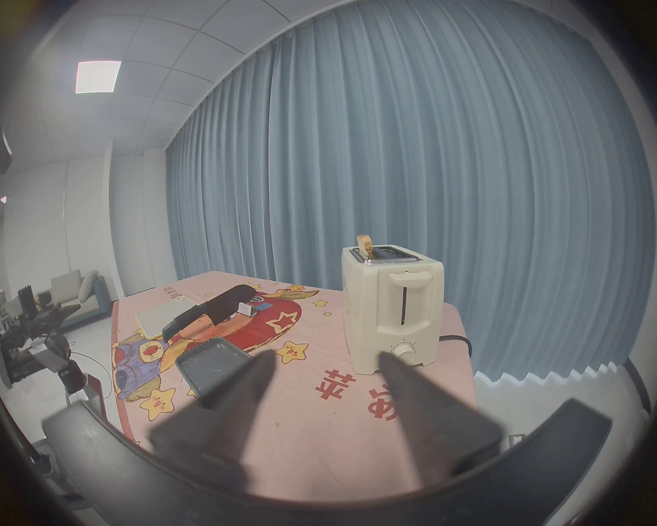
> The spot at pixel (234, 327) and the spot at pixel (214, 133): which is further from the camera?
spot at pixel (214, 133)
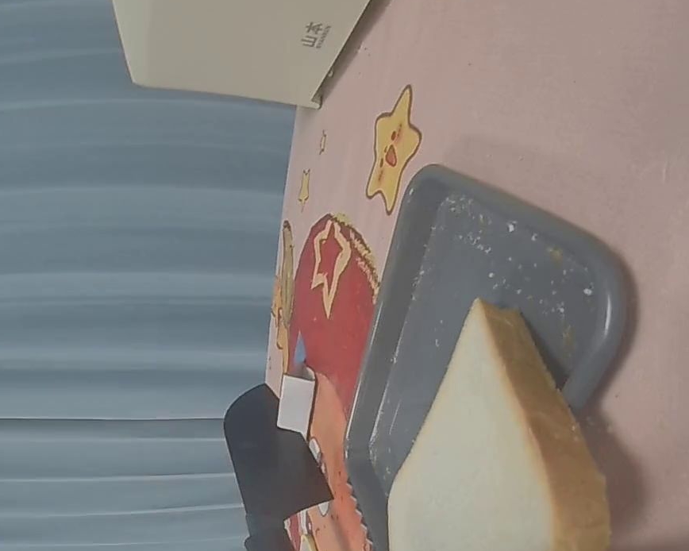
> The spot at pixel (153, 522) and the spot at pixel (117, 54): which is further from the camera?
spot at pixel (153, 522)
